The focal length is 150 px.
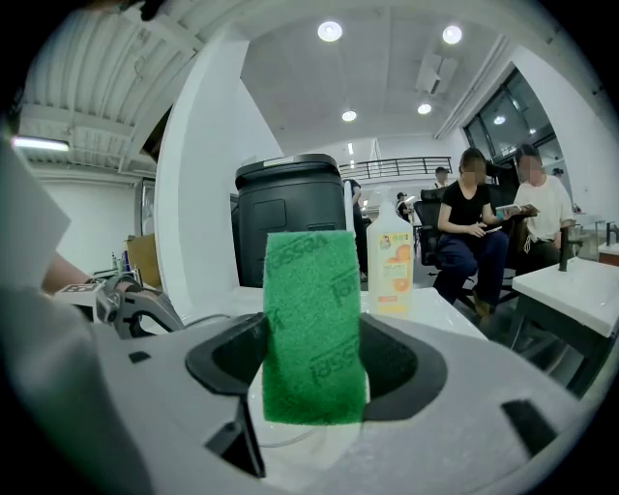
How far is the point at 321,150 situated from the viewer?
4.85 metres

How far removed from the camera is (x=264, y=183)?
2.002ft

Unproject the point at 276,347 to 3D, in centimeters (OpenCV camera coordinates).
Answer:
(-2.2, 7.0, 8.4)

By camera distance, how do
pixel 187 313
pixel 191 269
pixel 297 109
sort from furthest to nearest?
1. pixel 297 109
2. pixel 191 269
3. pixel 187 313

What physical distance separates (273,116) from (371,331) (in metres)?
5.33

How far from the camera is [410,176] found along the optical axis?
3849 mm

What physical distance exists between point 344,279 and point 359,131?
6052 millimetres

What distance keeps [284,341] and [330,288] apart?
4.8 centimetres

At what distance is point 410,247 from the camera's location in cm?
27.2

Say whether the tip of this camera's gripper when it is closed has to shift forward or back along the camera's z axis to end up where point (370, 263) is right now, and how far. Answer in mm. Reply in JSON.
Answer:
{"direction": "forward", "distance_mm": 205}

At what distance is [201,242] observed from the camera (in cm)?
45.5

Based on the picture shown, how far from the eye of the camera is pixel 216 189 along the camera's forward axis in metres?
0.52

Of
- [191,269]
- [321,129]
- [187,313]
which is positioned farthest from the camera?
[321,129]

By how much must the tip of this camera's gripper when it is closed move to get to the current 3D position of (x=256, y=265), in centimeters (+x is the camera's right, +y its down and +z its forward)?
(-23.8, 4.9, 54.1)

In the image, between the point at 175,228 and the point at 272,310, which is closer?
the point at 272,310

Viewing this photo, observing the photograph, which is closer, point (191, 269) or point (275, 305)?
point (275, 305)

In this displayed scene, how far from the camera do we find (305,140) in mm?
4582

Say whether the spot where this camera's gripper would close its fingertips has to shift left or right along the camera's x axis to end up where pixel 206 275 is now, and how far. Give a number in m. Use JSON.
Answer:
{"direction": "left", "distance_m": 0.368}

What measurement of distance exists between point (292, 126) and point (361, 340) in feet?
18.08

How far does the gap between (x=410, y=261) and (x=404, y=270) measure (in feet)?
0.07

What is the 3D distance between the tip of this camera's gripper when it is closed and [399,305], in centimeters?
29.0

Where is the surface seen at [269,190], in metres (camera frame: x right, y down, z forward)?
(-0.179, -0.232, 0.613)

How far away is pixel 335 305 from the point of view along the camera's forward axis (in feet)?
0.31

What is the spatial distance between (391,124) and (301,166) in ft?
18.94

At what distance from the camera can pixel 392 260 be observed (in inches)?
11.11

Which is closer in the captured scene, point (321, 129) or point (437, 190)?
point (437, 190)

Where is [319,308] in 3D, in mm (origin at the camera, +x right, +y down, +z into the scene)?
(7, 45, 94)
